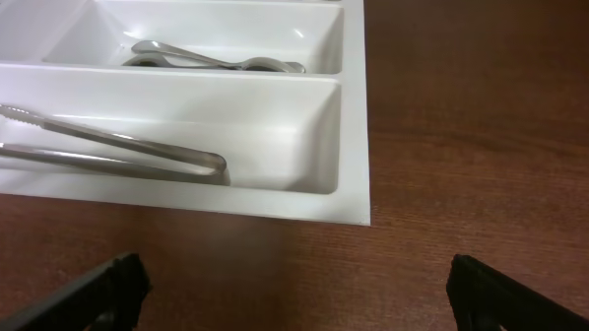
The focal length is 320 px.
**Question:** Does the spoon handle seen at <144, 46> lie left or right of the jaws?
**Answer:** left

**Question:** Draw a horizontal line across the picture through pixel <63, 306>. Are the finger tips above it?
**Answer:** Yes

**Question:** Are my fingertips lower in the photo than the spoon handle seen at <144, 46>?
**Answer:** Yes

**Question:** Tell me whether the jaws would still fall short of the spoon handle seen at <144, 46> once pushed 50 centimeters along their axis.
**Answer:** No

